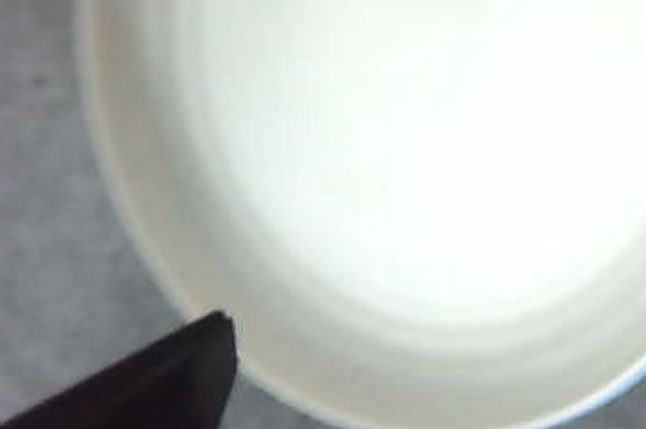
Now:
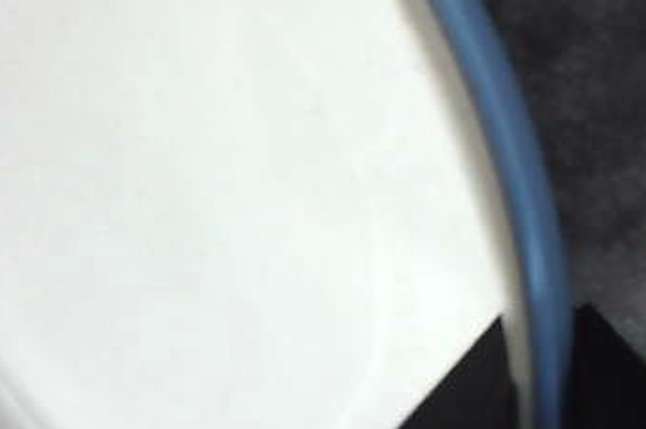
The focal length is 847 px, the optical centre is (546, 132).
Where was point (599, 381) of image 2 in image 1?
on the gripper
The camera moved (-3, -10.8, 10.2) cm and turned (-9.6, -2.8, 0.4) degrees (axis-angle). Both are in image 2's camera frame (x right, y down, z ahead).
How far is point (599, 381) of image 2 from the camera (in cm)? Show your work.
In image 1: it moves with the camera, so can't triangulate
Depth ≈ 9.8 cm
